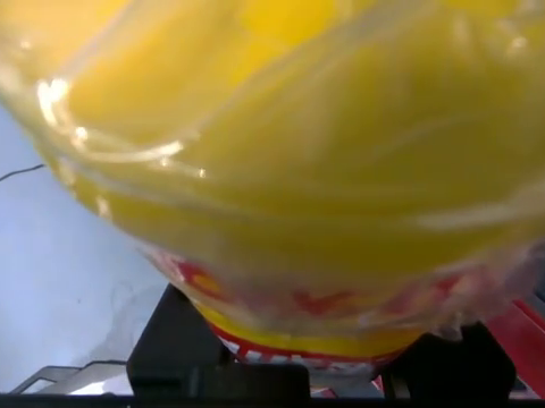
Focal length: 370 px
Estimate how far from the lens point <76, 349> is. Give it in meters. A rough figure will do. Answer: Roughly 1.12 m.
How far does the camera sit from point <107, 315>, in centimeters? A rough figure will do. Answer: Somewhere near 115 cm.
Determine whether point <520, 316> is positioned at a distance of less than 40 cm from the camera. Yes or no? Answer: yes
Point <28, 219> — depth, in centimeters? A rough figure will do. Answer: Point <28, 219> sits about 133 cm away.
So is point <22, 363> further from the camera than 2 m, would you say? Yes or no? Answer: no
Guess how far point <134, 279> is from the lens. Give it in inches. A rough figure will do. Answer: About 47 in.
